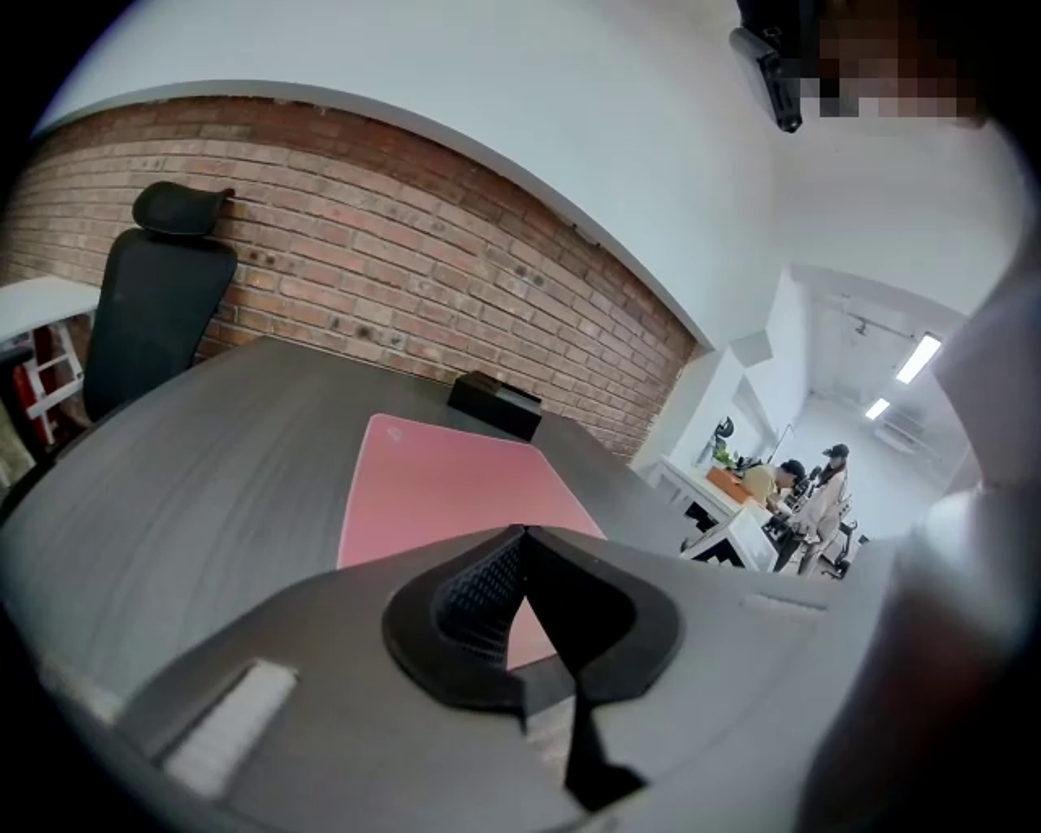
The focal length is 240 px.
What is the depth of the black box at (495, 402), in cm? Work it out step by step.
Real size ≈ 24.8 cm
Edges: (454, 383), (539, 423)
Apparent size = √((539 − 454)² + (423 − 383)²) = 94 px
Distance from the camera = focal length × real size ÷ apparent size = 240 × 24.8 ÷ 94 = 63.3 cm
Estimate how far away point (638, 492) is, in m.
0.65
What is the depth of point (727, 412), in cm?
175.8
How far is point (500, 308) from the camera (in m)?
0.76
